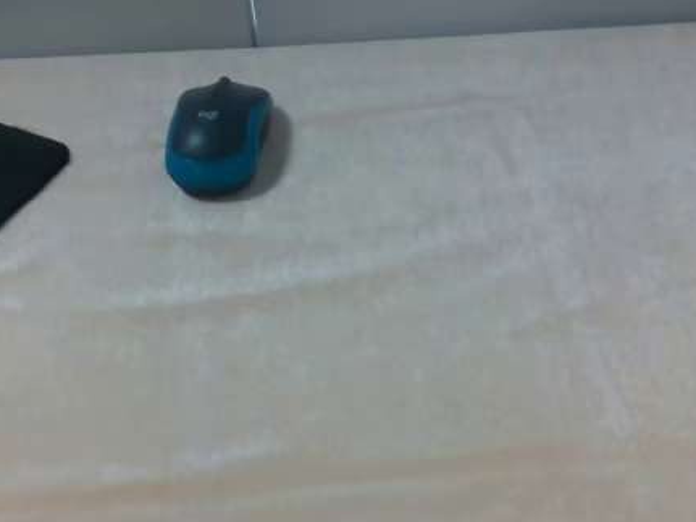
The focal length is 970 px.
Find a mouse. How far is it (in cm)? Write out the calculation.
Location: (217, 133)
Endpoints: (169, 125), (261, 151)
Apparent span = sqrt((261 - 169)^2 + (151 - 125)^2) = 96 px
Real span ≈ 5.5 cm
Depth = focal length * real span / apparent span = 970 * 5.5 / 96 = 55.6 cm
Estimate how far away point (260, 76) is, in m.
0.647
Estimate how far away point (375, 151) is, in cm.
58.3
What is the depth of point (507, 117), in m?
0.594
